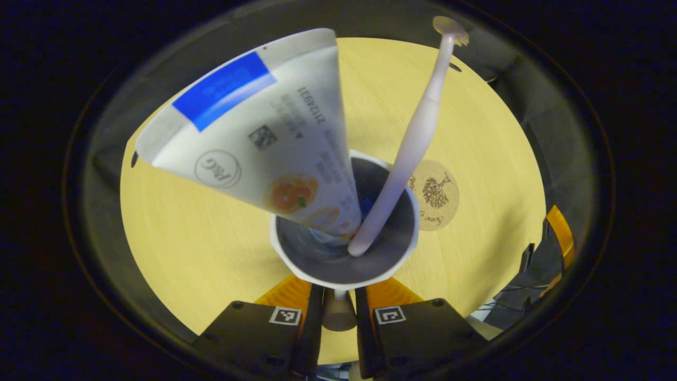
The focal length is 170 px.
Tell me the distance between the camera and the point at (474, 192).
a) 60 cm b) 20 cm c) 34 cm d) 105 cm
b

Tell me the distance between the camera and the point at (363, 100).
a) 20 cm b) 13 cm c) 9 cm d) 31 cm
a

Tell me the distance between the camera and the point at (362, 316).
a) 7 cm b) 4 cm c) 12 cm
a

Tell me the distance between the camera and the point at (446, 175).
a) 39 cm b) 78 cm c) 10 cm d) 19 cm
d

Tell me the distance between the camera and the point at (242, 255).
a) 17 cm b) 41 cm c) 26 cm d) 11 cm
a

Tell me the distance between the camera and the point at (303, 298).
a) 8 cm b) 2 cm c) 4 cm d) 15 cm
a

Distance of the point at (459, 270) from the lens?
a) 57 cm b) 19 cm c) 11 cm d) 33 cm
b

The point at (242, 255) and the point at (303, 298): distance?
a) 6 cm b) 13 cm c) 29 cm d) 63 cm
b

